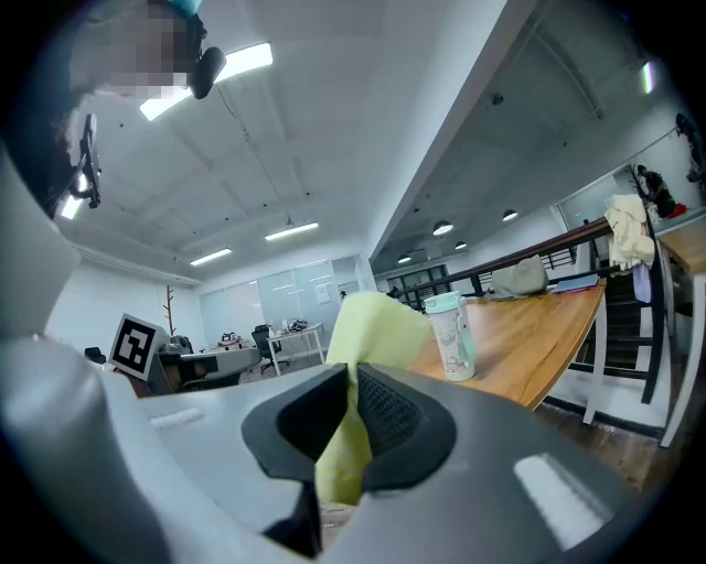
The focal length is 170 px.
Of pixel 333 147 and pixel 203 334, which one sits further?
pixel 203 334

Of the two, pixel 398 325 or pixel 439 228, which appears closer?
pixel 398 325

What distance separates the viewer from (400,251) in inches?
222.35

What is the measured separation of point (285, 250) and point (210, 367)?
475.3 centimetres

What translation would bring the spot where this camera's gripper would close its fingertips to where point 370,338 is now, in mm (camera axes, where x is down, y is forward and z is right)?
(-13, 6, 19)

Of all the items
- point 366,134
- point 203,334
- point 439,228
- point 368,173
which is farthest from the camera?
point 203,334

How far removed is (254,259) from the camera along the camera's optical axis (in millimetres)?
4397

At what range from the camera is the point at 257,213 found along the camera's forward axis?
11.835 feet

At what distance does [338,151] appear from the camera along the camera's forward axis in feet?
8.351

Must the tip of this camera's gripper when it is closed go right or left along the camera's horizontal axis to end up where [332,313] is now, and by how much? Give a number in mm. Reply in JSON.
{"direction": "left", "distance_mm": 524}

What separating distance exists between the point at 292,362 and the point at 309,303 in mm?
1513

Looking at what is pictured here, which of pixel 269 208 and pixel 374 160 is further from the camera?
pixel 269 208

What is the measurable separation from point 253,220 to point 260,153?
6.590 feet

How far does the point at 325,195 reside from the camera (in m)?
3.623

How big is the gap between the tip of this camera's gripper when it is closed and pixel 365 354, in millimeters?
16

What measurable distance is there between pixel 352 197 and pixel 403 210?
1.991 meters

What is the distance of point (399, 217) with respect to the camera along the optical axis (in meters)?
2.534

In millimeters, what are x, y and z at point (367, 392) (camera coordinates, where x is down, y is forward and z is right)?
(66, 88, 9)

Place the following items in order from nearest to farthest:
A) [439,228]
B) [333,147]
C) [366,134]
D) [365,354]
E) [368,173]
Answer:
[365,354] → [366,134] → [333,147] → [368,173] → [439,228]

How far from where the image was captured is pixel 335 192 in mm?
3585

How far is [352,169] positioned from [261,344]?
13.568ft

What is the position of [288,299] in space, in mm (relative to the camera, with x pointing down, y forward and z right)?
(462, 4221, -1715)

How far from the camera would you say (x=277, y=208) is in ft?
12.016

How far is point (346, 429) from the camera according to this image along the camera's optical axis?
0.098 metres

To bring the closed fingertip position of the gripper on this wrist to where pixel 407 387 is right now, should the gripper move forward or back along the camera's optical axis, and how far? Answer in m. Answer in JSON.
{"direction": "back", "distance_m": 0.038}

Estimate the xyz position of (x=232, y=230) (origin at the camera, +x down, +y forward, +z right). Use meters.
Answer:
(-1.406, 3.904, -3.342)

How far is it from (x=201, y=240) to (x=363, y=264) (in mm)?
4777
